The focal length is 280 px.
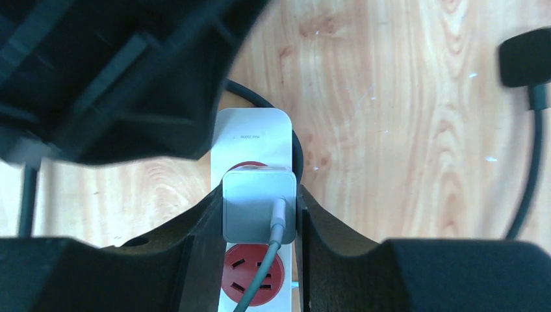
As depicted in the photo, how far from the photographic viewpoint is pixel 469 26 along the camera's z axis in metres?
0.20

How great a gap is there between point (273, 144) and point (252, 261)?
6.1 cm

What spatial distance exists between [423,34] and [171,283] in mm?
220

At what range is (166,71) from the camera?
0.255ft

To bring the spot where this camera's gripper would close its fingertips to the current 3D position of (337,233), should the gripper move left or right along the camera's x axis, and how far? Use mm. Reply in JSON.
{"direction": "right", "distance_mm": 25}

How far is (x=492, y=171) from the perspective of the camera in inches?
8.24

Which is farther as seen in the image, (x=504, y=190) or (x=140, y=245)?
(x=504, y=190)

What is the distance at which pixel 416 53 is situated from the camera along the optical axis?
0.20 meters

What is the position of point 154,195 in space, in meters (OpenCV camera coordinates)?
(-0.078, 0.028, 0.185)

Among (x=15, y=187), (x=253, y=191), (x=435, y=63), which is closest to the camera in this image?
(x=253, y=191)

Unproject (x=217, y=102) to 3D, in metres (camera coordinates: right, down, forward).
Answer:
(-0.024, -0.022, 0.120)

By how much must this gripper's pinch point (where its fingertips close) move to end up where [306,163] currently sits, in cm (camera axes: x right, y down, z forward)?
(2.9, -1.3, 4.5)

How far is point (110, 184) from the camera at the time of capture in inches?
7.13

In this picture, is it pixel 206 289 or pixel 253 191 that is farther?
pixel 253 191

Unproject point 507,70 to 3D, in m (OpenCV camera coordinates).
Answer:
(0.168, -0.060, 0.199)

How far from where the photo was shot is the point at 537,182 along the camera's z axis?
0.21 metres

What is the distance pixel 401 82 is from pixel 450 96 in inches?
1.55

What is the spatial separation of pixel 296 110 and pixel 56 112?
0.14 m

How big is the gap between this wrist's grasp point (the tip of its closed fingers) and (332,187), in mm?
68

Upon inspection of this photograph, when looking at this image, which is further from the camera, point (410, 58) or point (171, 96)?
point (410, 58)

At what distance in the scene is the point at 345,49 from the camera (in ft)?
0.63

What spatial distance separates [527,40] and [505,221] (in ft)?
0.43

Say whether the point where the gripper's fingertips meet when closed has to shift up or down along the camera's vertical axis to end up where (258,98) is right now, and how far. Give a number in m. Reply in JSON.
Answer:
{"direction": "up", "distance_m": 0.057}

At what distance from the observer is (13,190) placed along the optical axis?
175mm

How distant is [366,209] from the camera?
0.659ft

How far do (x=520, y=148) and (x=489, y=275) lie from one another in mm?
242

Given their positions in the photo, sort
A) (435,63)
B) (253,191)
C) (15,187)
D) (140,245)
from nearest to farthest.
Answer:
(140,245) → (253,191) → (15,187) → (435,63)
